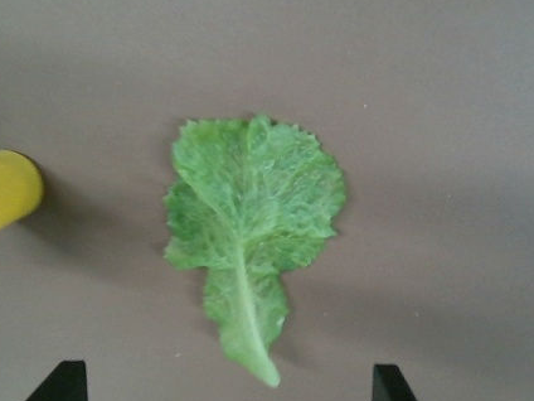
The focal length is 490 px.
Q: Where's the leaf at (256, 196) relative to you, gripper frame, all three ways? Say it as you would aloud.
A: right: one centimetre / up: four centimetres / forward: fifteen centimetres
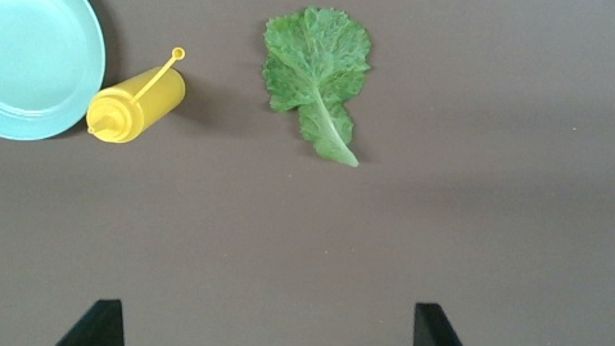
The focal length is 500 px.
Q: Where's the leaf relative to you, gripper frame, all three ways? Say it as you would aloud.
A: right: two centimetres / up: nine centimetres / forward: thirty-seven centimetres
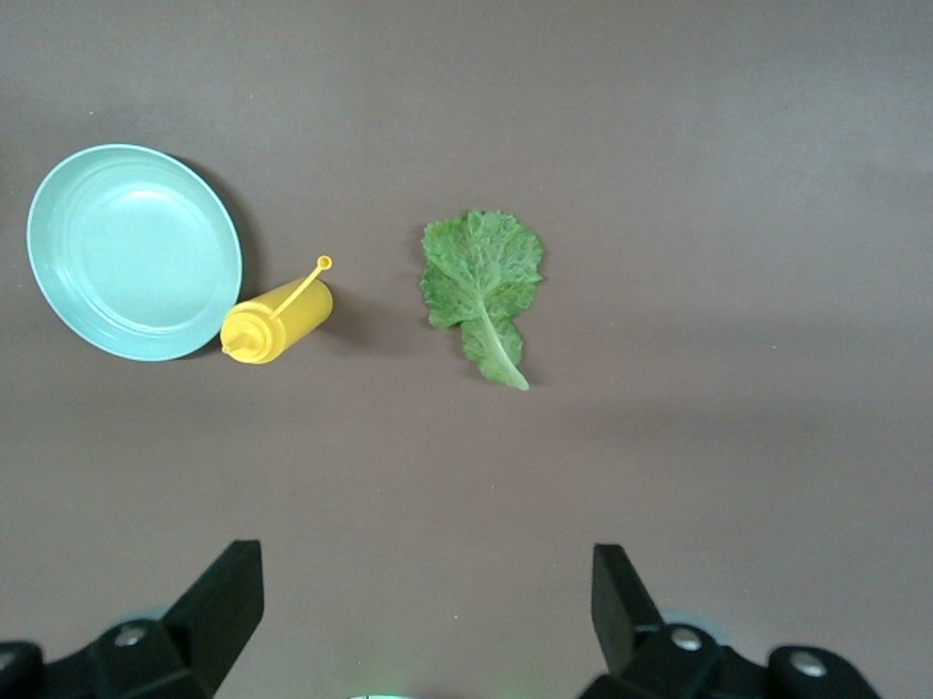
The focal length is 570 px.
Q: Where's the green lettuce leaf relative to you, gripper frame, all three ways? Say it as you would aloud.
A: right: two centimetres / up: nine centimetres / forward: thirty-seven centimetres
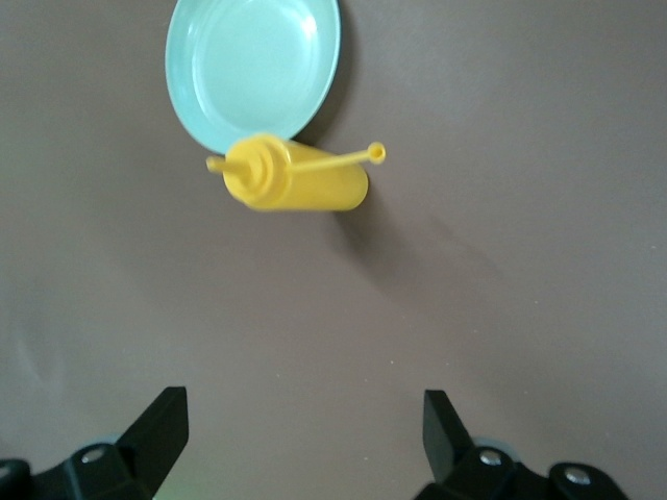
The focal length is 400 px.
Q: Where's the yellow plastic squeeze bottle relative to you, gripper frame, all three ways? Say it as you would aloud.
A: left: three centimetres / up: ten centimetres / forward: eight centimetres
